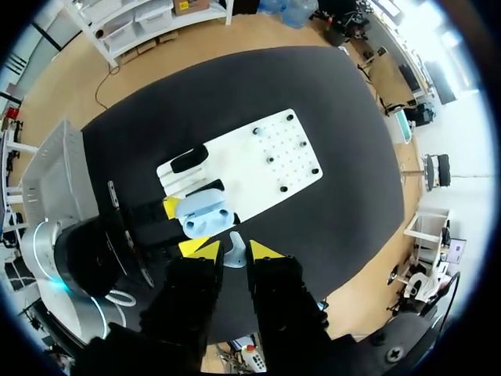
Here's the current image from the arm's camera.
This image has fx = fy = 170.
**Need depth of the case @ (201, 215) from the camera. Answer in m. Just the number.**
0.149

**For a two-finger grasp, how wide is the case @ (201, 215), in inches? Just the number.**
1.9

